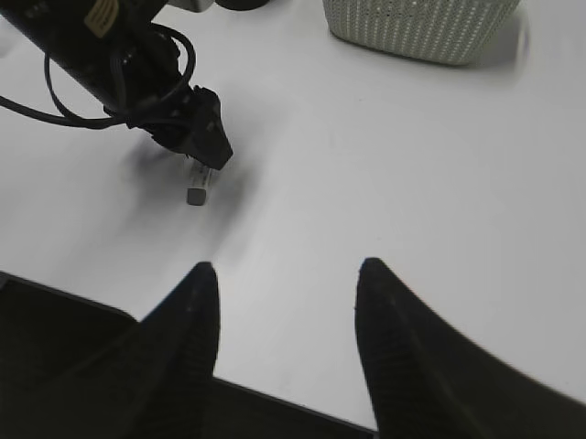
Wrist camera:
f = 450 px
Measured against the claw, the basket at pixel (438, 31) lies right.
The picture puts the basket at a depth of 42.7cm.
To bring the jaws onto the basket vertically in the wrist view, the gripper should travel 4.4cm up.
